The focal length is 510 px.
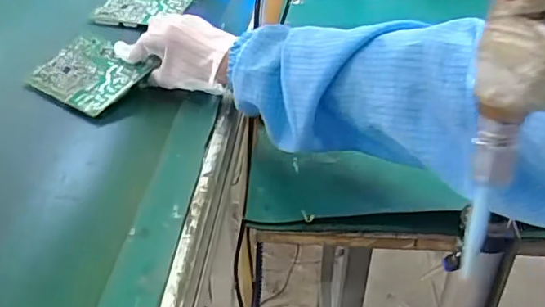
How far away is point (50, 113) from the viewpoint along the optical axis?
540 mm

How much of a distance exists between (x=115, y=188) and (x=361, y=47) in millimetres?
240

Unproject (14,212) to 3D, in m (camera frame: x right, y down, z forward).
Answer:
(-0.211, 0.048, 0.413)

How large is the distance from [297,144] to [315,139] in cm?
1.8

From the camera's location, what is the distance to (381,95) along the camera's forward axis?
413mm

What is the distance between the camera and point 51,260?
1.217 ft

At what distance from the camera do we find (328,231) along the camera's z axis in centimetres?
46.5

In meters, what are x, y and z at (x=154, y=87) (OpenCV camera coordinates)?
(-0.132, -0.074, 0.575)

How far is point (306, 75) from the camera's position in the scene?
437mm

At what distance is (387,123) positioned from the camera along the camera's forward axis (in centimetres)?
41.3

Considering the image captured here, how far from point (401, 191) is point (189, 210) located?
208 mm

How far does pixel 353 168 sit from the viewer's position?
53.3 cm

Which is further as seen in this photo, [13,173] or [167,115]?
[167,115]

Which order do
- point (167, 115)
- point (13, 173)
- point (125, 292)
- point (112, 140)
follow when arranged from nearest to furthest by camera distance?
point (125, 292) < point (13, 173) < point (112, 140) < point (167, 115)

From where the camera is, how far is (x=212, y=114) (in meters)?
0.527

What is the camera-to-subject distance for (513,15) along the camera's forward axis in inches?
7.37

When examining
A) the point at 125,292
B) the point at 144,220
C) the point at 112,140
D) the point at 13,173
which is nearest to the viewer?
the point at 125,292

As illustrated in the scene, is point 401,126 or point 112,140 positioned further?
point 112,140

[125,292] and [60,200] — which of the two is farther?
[60,200]

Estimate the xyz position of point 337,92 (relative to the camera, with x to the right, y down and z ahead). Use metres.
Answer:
(0.055, -0.052, 0.444)

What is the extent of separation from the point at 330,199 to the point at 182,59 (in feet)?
0.660

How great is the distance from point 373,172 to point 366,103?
0.410 ft

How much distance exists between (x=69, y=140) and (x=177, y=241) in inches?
7.60
